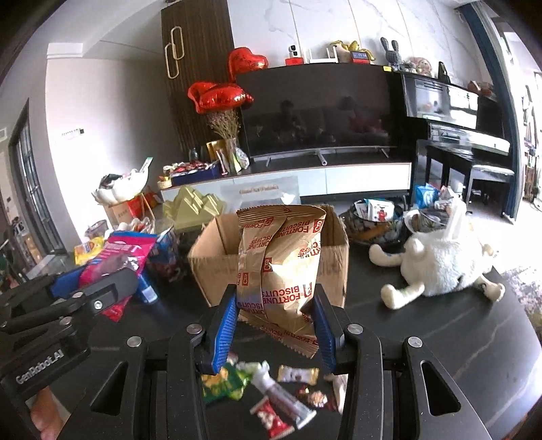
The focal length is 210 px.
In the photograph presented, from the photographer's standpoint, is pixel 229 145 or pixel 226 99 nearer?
pixel 226 99

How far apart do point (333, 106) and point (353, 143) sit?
0.337 m

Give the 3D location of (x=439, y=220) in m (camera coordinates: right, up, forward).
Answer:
(0.401, 0.031, 0.390)

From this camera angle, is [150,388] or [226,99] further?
[226,99]

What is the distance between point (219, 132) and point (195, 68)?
2.179ft

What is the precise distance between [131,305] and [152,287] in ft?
0.319

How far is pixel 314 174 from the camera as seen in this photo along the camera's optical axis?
1.351 meters

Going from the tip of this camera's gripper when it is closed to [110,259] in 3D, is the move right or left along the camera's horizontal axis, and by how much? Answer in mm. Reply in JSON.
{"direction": "left", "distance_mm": 121}

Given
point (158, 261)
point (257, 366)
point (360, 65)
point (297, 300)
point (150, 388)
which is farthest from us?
point (360, 65)

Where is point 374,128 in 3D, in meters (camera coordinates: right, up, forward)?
(0.800, 0.839, 1.384)

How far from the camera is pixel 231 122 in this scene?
4.636ft

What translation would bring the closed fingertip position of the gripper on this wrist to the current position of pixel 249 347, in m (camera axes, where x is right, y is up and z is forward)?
(-0.042, -0.154, 0.181)

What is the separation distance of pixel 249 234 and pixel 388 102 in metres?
1.794

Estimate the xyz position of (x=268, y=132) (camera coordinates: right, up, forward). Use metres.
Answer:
(-0.048, 0.785, 1.496)

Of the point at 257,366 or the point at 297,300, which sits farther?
the point at 257,366

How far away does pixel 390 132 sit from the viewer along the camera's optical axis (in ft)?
4.508

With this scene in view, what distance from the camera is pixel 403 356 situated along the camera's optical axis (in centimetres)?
5.7

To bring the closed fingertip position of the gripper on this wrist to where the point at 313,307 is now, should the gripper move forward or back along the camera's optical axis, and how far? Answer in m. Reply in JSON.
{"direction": "back", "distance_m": 0.032}

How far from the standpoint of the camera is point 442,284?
0.288 m

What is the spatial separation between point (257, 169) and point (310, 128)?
0.526 meters

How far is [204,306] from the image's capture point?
401 millimetres

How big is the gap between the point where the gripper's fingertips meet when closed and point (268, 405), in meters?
0.208

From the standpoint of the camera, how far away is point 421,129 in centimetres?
101.9

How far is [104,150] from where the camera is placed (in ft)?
5.641

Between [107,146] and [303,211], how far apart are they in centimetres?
281.8

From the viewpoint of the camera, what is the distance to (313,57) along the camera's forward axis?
1.169 metres

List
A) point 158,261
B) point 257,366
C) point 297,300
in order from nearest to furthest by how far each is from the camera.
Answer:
1. point 297,300
2. point 257,366
3. point 158,261
